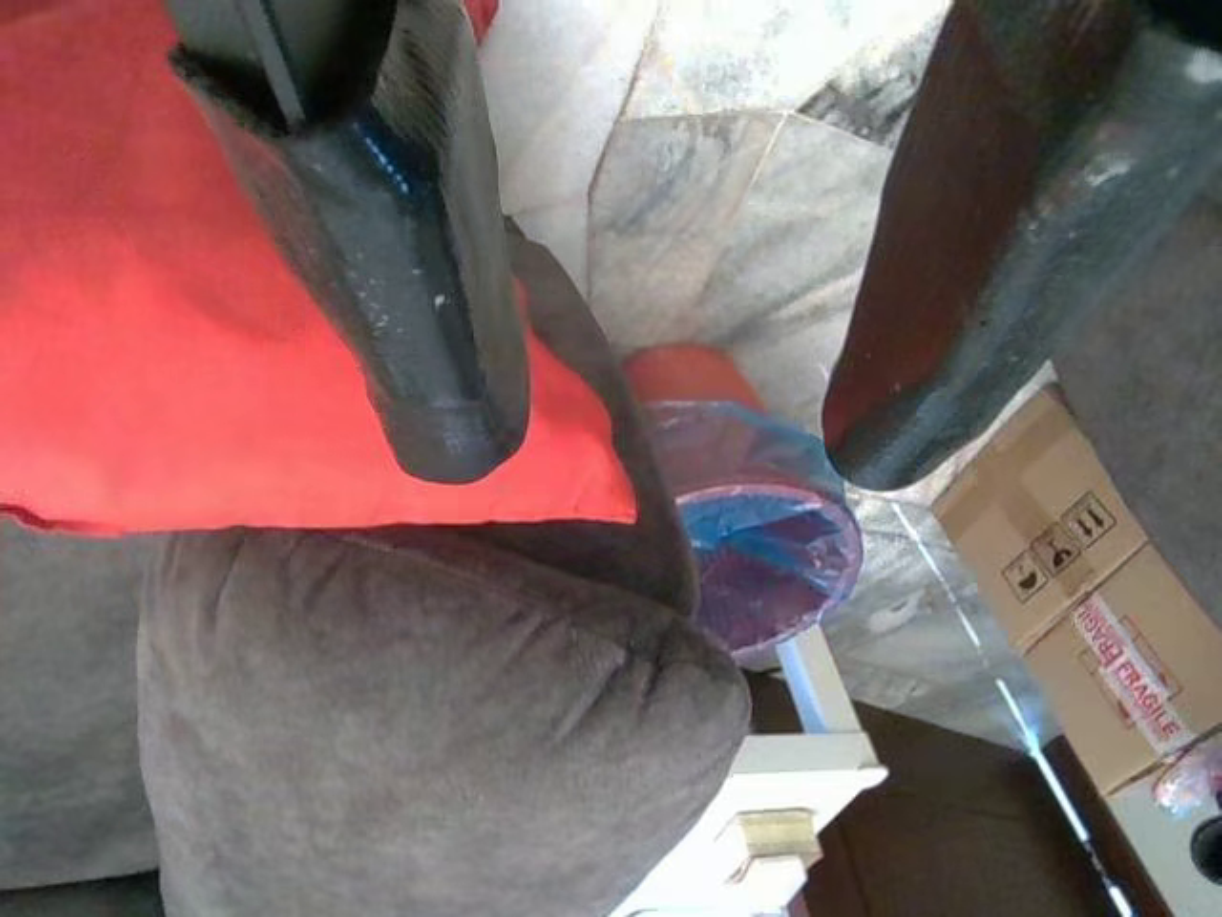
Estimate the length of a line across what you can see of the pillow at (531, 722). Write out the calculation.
True size ≈ 26.8 cm
Opposite edges: (140, 722), (745, 722)
Size in the image = 745 - 140 = 605 px
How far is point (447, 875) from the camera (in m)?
0.305
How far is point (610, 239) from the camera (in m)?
0.741
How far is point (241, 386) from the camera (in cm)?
22.8
